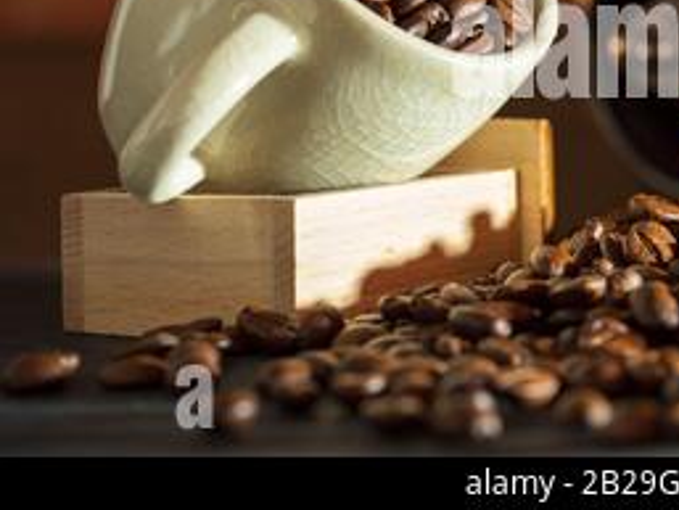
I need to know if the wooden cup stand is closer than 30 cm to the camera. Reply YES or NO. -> NO.
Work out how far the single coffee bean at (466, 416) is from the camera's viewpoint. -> ~44.7 cm.
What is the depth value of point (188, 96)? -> ~50.8 cm.
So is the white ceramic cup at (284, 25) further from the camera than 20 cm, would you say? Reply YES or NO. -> YES.
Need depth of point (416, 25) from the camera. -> ~53.6 cm.
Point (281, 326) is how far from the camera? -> ~50.3 cm.
